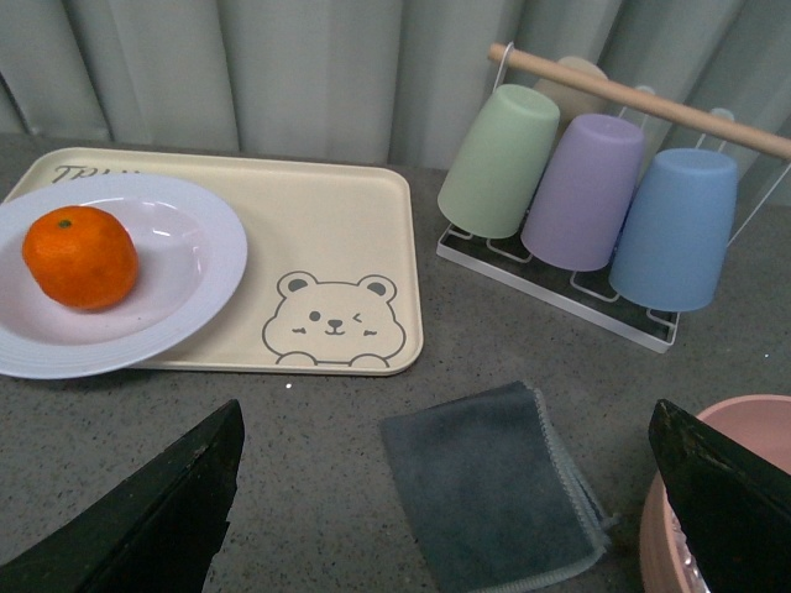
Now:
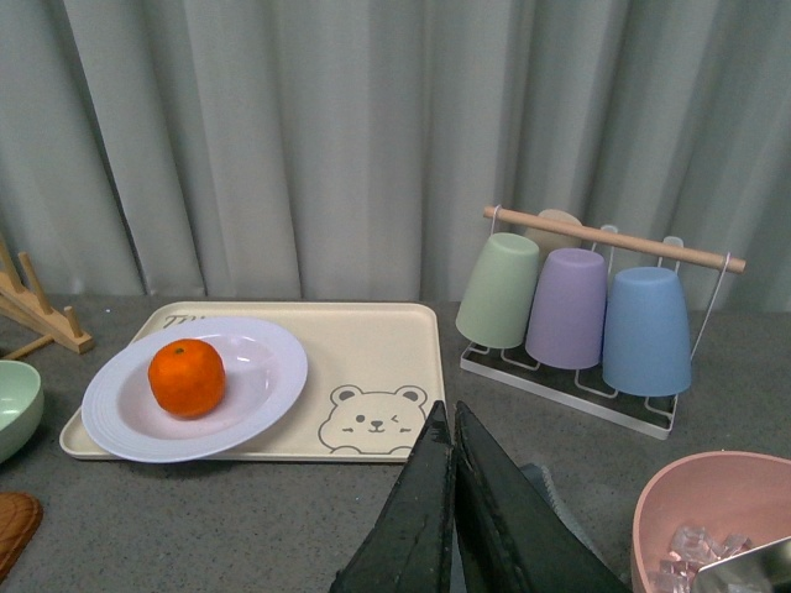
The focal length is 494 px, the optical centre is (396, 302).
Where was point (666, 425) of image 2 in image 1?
[666, 337]
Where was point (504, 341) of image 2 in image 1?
[497, 229]
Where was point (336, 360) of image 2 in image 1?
[285, 237]
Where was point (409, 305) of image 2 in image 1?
[376, 170]
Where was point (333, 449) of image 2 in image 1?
[280, 355]
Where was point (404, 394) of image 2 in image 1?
[369, 286]
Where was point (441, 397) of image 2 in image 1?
[415, 292]
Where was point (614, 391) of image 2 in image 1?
[616, 294]
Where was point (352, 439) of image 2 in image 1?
[305, 342]
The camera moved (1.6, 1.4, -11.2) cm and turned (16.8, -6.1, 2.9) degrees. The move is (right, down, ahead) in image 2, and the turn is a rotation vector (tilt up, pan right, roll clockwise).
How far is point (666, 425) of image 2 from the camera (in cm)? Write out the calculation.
Same point in image 1: (666, 337)
Lens distortion: small
Corrected for the turn = (666, 337) rotated by (-16.8, 6.1, -2.9) degrees = (766, 481)
Parallax in x = 766 - 666 = 100 px
Pixels from centre = 766 - 396 = 370 px
Depth = (focal length × move right - pixels from centre × move ahead) / parallax = (494 × 1.6 - 370 × (-11.2)) / 100 = (790.4 - (-4144)) / 100 = 4934.4 / 100 = 49.3 cm
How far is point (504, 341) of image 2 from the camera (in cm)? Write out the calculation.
Same point in image 1: (497, 229)
Lens distortion: small
Corrected for the turn = (497, 229) rotated by (-16.8, 6.1, -2.9) degrees = (553, 368)
Parallax in x = 553 - 504 = 49 px
Pixels from centre = 553 - 396 = 157 px
Depth = (focal length × move right - pixels from centre × move ahead) / parallax = (494 × 1.6 - 157 × (-11.2)) / 49 = (790.4 - (-1758.4)) / 49 = 2548.8 / 49 = 52.0 cm
